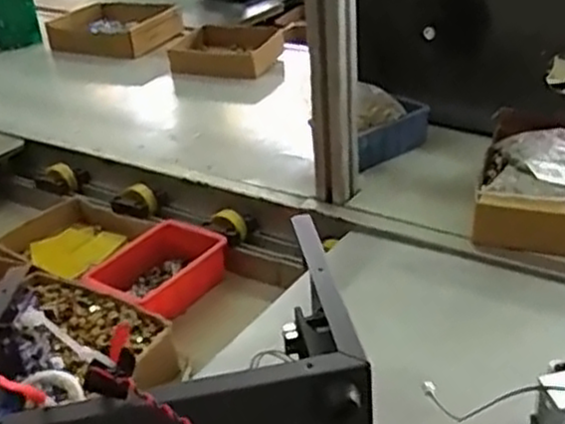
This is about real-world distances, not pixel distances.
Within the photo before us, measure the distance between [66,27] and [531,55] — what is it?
3.203ft

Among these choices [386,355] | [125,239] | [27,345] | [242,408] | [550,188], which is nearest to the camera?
[242,408]

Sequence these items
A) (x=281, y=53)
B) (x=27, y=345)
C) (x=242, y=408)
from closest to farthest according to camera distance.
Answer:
1. (x=242, y=408)
2. (x=27, y=345)
3. (x=281, y=53)

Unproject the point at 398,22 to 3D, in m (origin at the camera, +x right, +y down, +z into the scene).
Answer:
(0.157, -0.257, 1.000)

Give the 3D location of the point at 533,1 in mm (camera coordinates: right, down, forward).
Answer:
(326, -273, 950)

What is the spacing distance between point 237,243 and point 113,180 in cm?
27.4

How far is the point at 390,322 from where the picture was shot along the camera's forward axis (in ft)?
2.189

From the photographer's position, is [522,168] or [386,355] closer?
[386,355]

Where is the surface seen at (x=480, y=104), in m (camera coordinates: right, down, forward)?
(0.281, -0.153, 1.040)

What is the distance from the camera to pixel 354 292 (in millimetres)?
715

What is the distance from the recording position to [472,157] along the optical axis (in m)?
0.907

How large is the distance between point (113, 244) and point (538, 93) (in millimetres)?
605

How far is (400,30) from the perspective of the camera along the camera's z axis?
1007mm

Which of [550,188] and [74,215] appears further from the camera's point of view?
[74,215]

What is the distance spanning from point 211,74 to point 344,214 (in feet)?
1.820

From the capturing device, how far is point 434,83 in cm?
104.5

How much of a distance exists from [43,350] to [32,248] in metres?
0.438

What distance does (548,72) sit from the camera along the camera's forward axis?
0.991 metres

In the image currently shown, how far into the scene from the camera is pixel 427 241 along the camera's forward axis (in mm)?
786

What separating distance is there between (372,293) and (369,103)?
32.0cm

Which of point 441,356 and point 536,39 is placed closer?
point 441,356

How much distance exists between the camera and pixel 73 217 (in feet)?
3.255

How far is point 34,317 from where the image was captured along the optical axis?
530 millimetres
